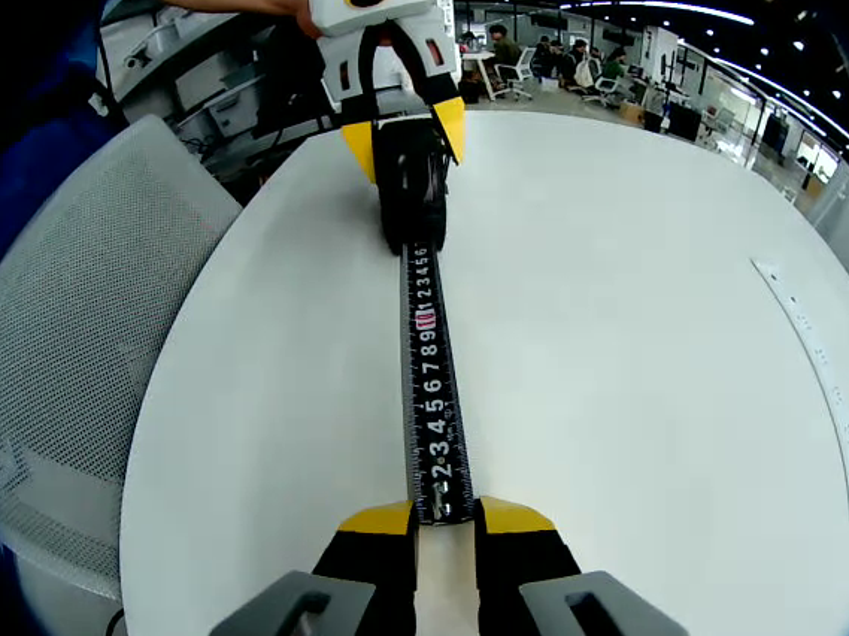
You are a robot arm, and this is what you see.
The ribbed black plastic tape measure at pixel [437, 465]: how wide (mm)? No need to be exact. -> about 24 mm
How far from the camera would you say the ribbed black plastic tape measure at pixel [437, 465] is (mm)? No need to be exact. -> about 122 mm
